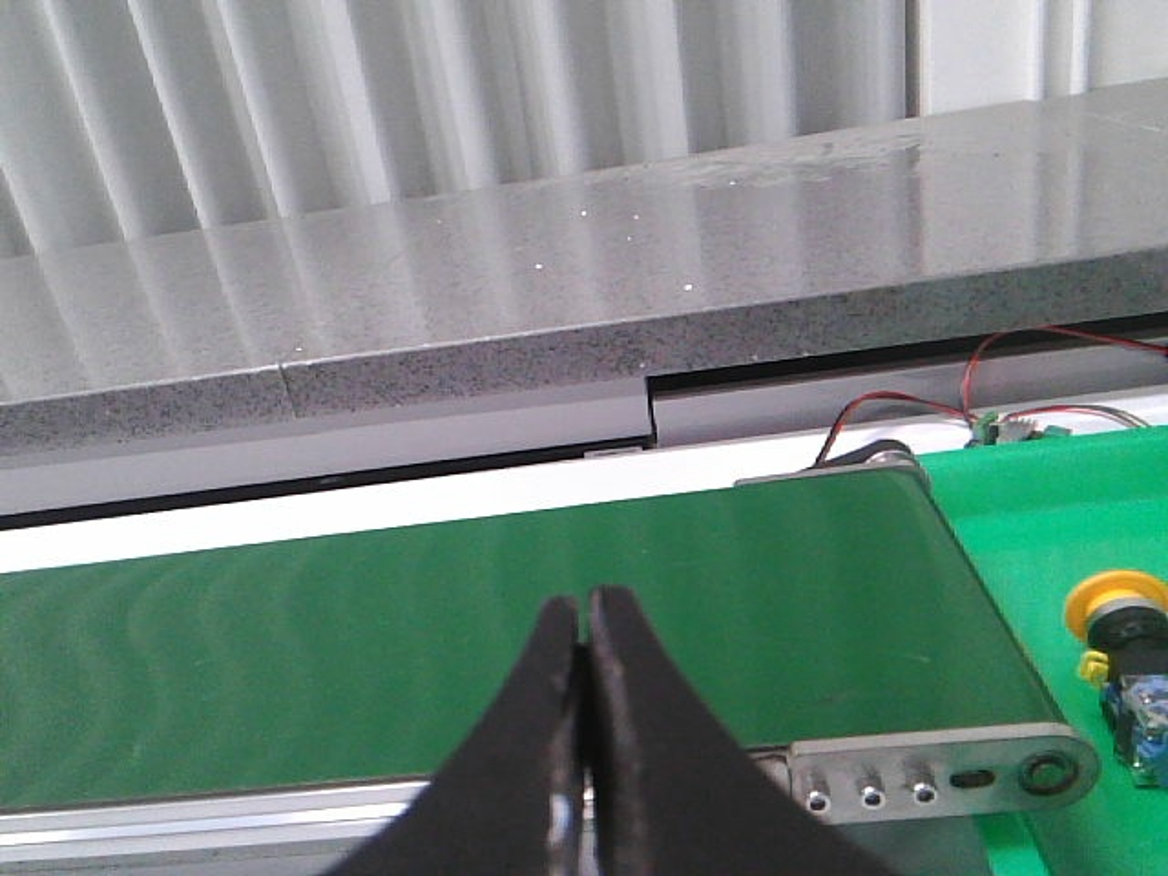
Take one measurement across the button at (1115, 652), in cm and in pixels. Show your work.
Actual size ≈ 6.9 cm
Endpoints: (1115, 570), (1115, 752)
Size in pixels = 752 - 570 = 182 px
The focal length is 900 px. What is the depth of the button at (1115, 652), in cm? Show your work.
Distance from the camera = focal length · actual size / size in pixels = 900 · 6.9 / 182 = 34.1 cm
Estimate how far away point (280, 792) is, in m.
0.275
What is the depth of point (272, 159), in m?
1.017
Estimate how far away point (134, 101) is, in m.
1.033
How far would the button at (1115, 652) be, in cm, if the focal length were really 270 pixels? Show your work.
Distance from the camera = focal length · actual size / size in pixels = 270 · 6.9 / 182 = 10.2 cm
